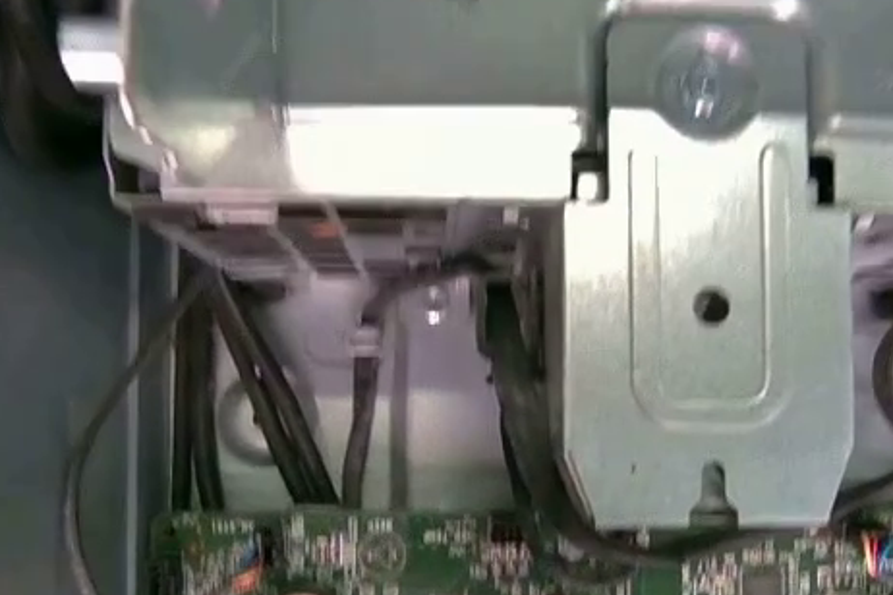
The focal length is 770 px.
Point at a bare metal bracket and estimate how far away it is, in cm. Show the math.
Location: (700, 265)
Opposite edges: (551, 257), (849, 257)
Span in the image = 849 − 551 = 298 px
Actual span ≈ 4.9 cm
Distance = focal length × actual span / span in the image = 770 × 4.9 / 298 = 12.7 cm
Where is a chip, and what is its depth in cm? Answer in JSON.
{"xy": [762, 590], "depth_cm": 20.7}
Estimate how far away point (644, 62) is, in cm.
12.5
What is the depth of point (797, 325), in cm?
12.5
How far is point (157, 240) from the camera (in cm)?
19.9
